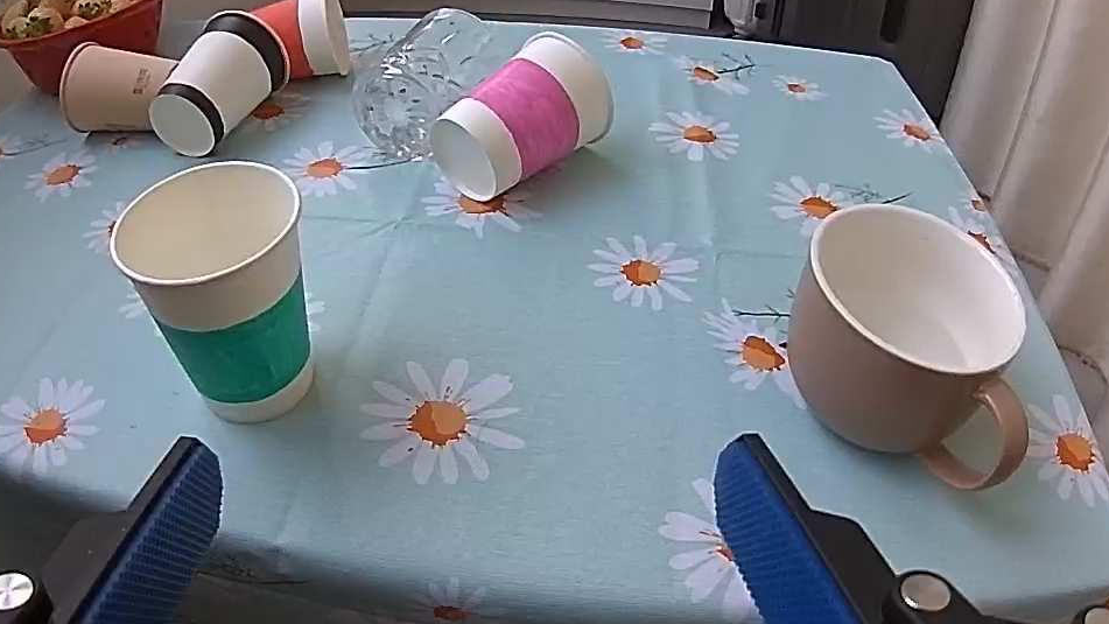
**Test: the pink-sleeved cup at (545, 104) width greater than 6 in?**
no

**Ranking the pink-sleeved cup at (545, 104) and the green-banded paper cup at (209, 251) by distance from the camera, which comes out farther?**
pink-sleeved cup

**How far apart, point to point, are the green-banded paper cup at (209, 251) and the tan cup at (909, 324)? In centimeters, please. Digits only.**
31.7

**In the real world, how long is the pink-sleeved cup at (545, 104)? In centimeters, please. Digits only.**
11.1

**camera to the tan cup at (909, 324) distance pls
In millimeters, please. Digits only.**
288

